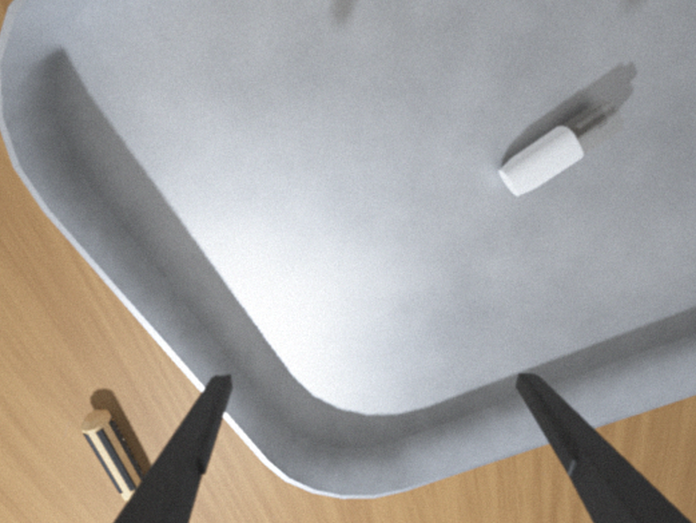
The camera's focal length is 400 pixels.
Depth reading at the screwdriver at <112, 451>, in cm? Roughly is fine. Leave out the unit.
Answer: 20
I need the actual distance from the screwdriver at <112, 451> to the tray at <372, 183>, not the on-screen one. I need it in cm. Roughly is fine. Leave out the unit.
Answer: 19
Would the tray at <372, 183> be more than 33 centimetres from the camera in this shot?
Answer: nope
